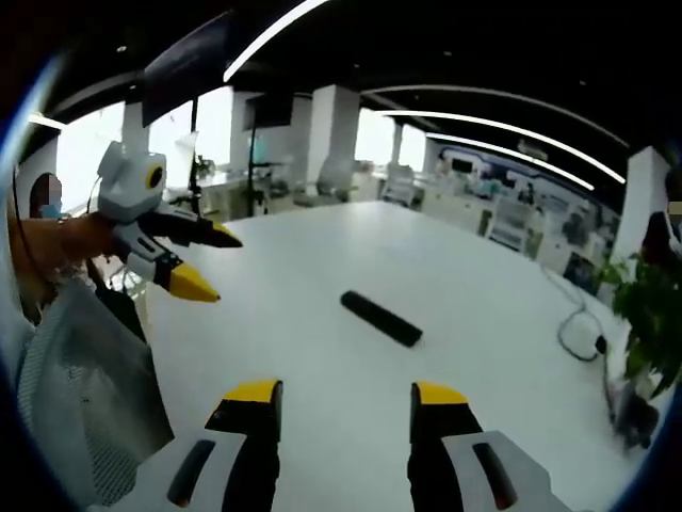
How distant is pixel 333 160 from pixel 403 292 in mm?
2586

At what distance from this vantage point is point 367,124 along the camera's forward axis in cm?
376.8

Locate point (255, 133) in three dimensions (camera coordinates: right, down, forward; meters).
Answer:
(-0.768, -1.200, 1.558)

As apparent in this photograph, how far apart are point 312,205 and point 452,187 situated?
5.867 feet

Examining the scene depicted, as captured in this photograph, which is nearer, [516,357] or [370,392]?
[370,392]

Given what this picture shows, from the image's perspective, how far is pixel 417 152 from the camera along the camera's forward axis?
454.4 cm

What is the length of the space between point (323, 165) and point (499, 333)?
8.496 ft

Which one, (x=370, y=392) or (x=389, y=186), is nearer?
(x=370, y=392)

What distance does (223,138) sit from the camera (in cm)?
260.1

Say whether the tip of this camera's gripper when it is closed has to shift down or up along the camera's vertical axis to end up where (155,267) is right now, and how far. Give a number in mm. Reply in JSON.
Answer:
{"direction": "up", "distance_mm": 61}

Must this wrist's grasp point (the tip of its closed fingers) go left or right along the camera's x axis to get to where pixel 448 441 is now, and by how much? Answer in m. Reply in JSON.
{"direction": "right", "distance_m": 0.023}

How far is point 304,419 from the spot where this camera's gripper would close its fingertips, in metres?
0.14

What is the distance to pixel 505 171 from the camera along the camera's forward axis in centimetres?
338.7

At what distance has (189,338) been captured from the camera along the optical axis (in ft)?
0.87

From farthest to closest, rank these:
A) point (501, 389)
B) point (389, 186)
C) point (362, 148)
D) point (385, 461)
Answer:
point (362, 148)
point (389, 186)
point (501, 389)
point (385, 461)

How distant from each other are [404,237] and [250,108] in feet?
6.02

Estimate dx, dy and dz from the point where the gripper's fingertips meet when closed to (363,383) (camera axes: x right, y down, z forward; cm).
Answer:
(1.2, 7.9, 12.4)

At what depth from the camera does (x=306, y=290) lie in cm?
40.9

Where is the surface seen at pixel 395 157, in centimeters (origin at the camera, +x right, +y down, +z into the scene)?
(113.8, -256.3, 442.1)

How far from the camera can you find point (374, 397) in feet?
0.77

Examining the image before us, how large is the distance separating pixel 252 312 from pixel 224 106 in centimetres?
379.2

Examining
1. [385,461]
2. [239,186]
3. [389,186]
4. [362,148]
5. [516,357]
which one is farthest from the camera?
[362,148]

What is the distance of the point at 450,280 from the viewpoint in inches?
19.70

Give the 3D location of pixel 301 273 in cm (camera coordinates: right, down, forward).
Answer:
(-9.0, 0.1, 45.9)

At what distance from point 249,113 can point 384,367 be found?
2142 millimetres

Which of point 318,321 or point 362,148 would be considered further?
point 362,148

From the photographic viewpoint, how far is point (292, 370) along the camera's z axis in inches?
10.07
